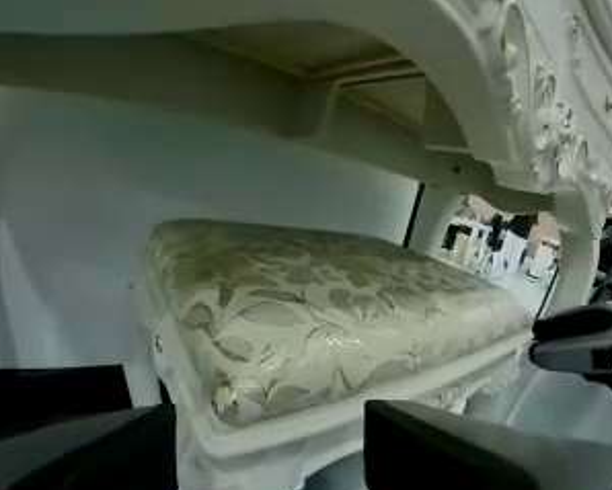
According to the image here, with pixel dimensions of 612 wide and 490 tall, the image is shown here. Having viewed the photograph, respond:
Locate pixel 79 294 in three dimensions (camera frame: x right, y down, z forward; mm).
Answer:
(-349, 75, 401)

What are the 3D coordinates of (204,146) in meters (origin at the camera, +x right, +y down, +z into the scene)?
(-0.154, -0.154, 0.451)

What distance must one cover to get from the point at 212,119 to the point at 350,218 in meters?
0.374

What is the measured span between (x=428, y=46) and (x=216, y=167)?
0.412m

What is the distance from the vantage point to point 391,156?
62.0 cm

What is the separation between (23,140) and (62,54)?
0.421 feet

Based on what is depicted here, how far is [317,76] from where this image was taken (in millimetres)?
396

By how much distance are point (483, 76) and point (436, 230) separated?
0.681 metres

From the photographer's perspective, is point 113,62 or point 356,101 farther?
point 356,101

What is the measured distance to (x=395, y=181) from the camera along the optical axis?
0.736 metres

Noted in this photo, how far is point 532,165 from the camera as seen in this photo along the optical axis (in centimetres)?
17.8

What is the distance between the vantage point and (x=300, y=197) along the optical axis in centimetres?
58.8

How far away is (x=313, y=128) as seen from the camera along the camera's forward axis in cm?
40.5

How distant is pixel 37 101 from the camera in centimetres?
29.6

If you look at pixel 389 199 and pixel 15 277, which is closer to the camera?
pixel 15 277

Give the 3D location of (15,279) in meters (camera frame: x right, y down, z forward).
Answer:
(-0.419, 0.048, 0.336)

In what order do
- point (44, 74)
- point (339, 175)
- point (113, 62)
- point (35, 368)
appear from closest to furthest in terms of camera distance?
point (44, 74), point (113, 62), point (35, 368), point (339, 175)

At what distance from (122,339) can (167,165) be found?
1.008 feet

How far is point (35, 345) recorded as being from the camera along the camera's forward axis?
1.226ft

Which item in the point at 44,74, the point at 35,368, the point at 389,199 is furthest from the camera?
the point at 389,199

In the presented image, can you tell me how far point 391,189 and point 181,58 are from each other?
21.23 inches

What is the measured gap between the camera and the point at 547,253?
225.78 inches

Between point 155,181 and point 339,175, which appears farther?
point 339,175
